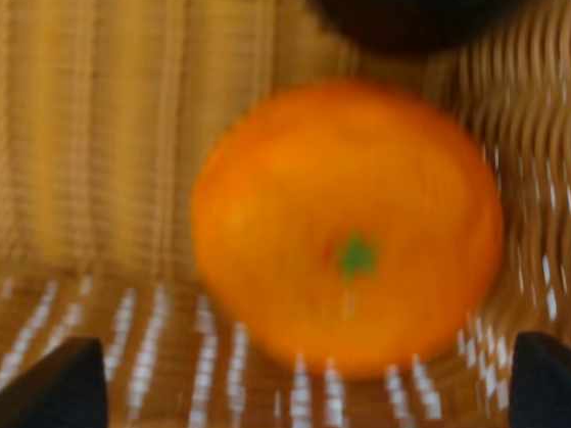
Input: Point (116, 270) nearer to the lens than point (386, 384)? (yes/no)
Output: no
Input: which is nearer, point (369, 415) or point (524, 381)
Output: point (524, 381)
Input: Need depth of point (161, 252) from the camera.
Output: 20.4 cm
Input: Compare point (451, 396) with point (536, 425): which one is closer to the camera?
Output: point (536, 425)
